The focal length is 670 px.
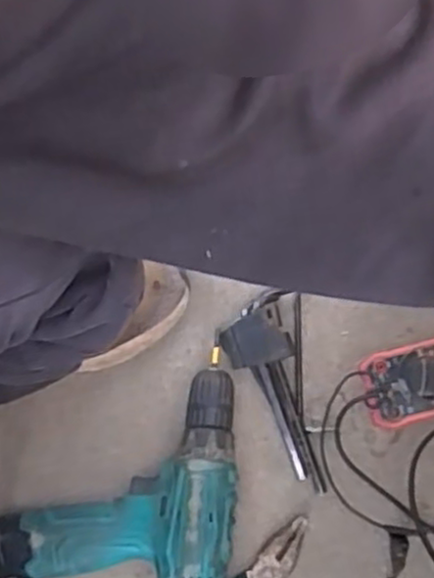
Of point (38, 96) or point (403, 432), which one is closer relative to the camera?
point (38, 96)

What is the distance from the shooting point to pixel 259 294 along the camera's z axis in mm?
640

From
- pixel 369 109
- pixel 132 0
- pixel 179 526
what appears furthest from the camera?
pixel 179 526

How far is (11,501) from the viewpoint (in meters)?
0.648

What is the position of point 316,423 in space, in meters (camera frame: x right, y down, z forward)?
(0.089, 0.116, 0.617)

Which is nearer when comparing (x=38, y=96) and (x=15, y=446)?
(x=38, y=96)

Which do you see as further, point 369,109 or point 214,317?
point 214,317

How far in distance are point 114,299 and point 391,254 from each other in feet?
0.425

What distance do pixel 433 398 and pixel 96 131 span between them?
44.5 cm

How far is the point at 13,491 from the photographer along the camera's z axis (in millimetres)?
651

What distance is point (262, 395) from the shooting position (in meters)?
0.627

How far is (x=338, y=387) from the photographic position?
1.995 ft

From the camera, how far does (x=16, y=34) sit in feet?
0.573

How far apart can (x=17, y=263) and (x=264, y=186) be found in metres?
0.108

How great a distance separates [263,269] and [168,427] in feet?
1.348

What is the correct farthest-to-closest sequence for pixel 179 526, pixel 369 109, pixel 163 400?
pixel 163 400, pixel 179 526, pixel 369 109

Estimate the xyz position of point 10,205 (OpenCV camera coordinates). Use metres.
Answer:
(-0.067, -0.028, 0.227)

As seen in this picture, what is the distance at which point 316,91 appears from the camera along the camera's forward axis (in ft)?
0.705

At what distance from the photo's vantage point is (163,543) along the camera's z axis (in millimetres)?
575

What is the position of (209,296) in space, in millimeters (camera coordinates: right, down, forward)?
(-6, 5, 661)

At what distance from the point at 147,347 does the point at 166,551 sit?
0.171 meters

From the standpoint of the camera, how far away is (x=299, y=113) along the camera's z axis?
0.729ft

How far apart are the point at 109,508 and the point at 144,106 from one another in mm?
463
